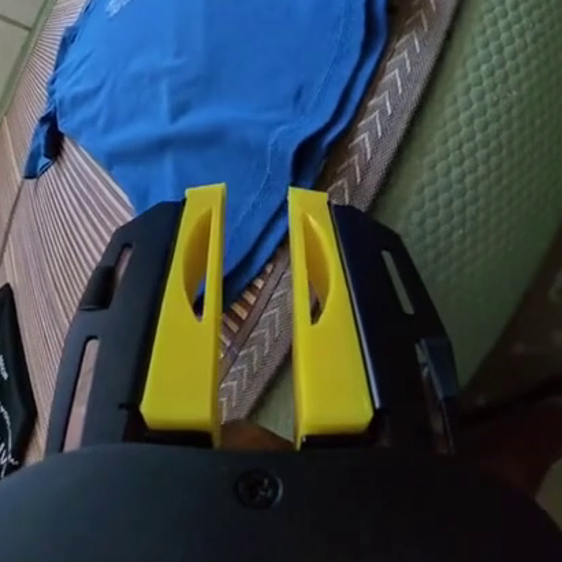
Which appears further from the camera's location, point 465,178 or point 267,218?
point 267,218

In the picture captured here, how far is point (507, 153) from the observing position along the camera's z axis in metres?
0.208

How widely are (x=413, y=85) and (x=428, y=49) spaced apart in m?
0.026

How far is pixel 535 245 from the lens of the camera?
245 mm

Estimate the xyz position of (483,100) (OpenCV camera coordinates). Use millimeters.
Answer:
(127, -103, 201)

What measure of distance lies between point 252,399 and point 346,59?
0.788 ft

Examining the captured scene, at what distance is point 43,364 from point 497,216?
63.2 cm

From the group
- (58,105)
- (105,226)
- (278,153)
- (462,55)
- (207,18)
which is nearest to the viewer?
(462,55)

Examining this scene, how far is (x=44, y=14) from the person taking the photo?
1278 mm

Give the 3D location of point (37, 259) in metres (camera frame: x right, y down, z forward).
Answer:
(-0.441, -0.022, 0.618)

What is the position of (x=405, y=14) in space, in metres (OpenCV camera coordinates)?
(0.089, -0.172, 0.210)

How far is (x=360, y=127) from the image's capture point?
0.231 m

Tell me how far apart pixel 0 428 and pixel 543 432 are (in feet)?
3.262

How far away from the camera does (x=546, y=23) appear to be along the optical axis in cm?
18.1

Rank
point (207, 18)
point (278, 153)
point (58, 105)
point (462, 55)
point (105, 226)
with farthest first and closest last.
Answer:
point (58, 105), point (105, 226), point (207, 18), point (278, 153), point (462, 55)

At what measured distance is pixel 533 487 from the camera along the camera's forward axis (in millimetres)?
436

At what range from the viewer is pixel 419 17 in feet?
0.672

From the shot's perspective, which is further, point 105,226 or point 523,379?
point 523,379

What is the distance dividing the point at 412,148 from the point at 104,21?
2.051 ft

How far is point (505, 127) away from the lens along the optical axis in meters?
0.203

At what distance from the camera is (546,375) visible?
620 millimetres

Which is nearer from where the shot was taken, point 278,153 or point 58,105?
point 278,153

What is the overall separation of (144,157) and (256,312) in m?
0.216
